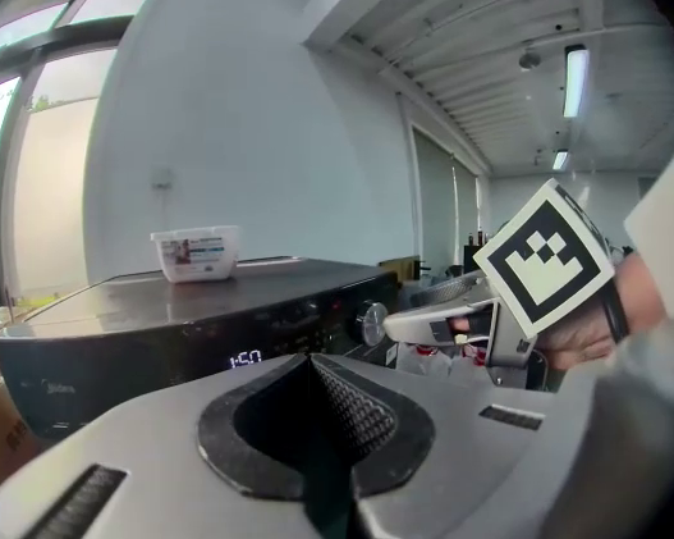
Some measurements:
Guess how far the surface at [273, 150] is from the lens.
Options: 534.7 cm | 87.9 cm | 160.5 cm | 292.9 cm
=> 87.9 cm
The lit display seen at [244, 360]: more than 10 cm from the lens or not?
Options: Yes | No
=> Yes
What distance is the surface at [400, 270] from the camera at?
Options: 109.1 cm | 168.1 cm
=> 168.1 cm
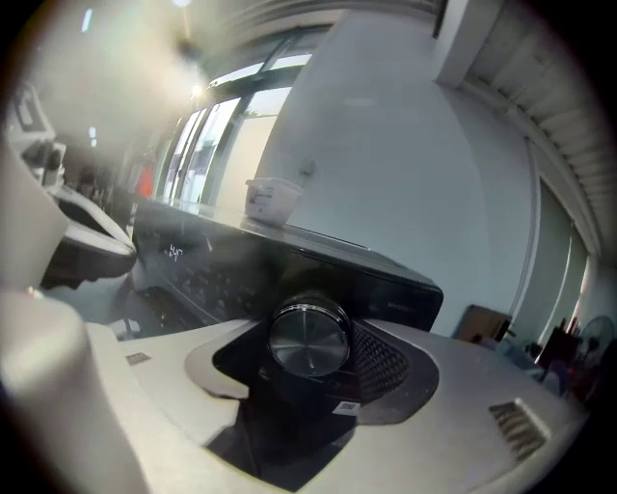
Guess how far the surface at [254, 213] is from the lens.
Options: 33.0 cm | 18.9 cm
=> 33.0 cm
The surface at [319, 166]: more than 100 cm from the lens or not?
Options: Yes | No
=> No
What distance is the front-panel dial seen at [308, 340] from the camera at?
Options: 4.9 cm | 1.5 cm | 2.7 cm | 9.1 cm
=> 9.1 cm
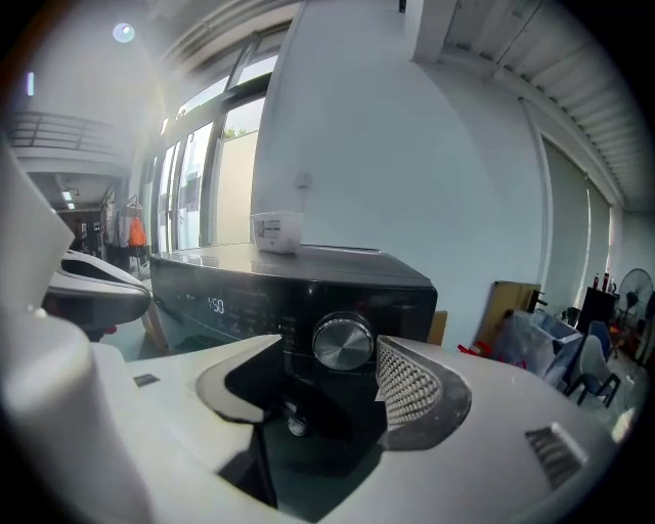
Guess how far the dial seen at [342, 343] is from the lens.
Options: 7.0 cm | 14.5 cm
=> 14.5 cm
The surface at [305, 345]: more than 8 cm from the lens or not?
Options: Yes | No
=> Yes
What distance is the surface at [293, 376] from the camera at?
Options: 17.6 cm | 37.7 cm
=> 17.6 cm
